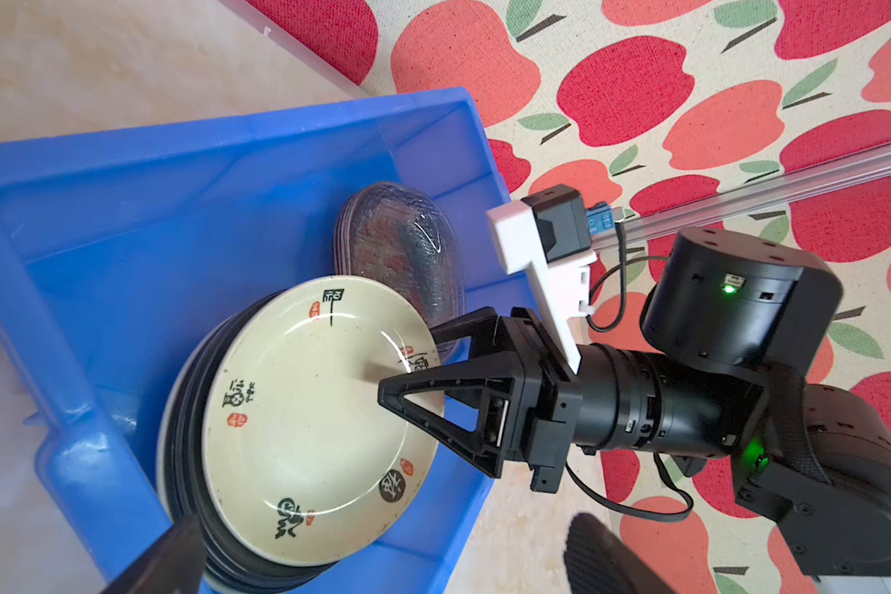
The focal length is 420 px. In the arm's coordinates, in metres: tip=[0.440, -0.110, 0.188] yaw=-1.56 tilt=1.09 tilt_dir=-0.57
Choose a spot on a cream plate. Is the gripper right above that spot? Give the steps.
Cream plate: pixel (314, 464)
Going straight down, the gripper lands at: (118, 500)
Offset right in the picture ≈ 0.087 m
Offset up in the picture ≈ 0.016 m
Picture right, in the arm's axes = (cos(yaw), sin(yaw)) = (cos(-1.56), sin(-1.56)) = (0.011, -1.000)
Picture up, in the arm's axes = (-sin(yaw), cos(yaw)) = (1.000, 0.011)
Move = offset right × picture right + offset up × picture up = 0.087 × (0.011, -1.000) + 0.016 × (1.000, 0.011) = (0.017, -0.087) m
New position = tip + move = (0.440, -0.110) + (0.017, -0.087) = (0.457, -0.197) m
Length of the move = √(0.017² + (-0.087)²) = 0.089 m
Lined up (within 0.02 m)? 0.089 ≥ 0.02, so no
